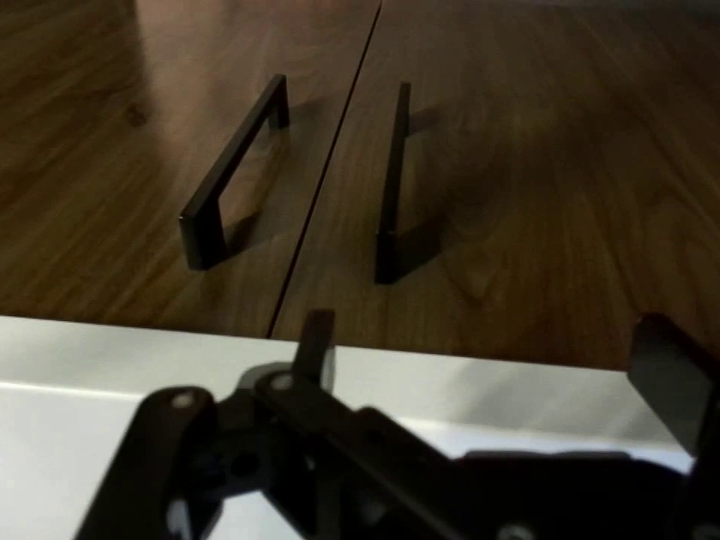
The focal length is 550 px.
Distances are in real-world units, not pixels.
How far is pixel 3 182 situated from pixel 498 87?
16.81 inches

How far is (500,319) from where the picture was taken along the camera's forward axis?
282 millimetres

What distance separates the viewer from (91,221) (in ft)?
1.134

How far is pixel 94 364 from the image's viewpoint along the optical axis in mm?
234

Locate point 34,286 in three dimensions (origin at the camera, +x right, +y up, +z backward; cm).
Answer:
(-17.2, -0.9, -29.7)

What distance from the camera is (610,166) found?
1.362 ft

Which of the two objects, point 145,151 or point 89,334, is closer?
point 89,334

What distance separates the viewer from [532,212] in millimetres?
363

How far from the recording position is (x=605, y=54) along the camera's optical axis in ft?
2.058

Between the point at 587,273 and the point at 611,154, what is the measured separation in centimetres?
16.6

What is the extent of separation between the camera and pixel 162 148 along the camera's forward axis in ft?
1.395

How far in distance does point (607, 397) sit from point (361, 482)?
0.542 ft

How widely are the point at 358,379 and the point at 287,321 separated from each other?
5.8 centimetres

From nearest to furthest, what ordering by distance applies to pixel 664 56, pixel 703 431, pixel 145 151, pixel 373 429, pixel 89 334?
pixel 373 429
pixel 703 431
pixel 89 334
pixel 145 151
pixel 664 56

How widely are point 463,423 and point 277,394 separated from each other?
123 mm

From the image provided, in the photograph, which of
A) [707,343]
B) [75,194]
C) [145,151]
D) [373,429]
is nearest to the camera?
[373,429]

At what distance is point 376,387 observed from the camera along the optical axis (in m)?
0.235

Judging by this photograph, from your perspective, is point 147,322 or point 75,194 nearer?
point 147,322

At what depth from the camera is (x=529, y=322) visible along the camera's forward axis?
281 millimetres

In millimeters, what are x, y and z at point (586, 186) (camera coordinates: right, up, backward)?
(163, 60, -390)

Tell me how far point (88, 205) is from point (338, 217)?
0.160 meters

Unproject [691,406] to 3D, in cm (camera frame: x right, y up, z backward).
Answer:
(7.8, -3.2, -12.8)

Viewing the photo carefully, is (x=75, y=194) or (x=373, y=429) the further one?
(x=75, y=194)
